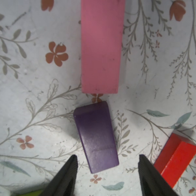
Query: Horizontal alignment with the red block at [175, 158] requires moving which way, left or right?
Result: Right.
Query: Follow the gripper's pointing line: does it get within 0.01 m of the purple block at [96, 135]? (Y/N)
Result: N.
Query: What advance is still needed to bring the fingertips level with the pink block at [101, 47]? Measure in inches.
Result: 0.7 in.
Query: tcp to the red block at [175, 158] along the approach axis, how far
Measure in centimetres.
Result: 1.7 cm.
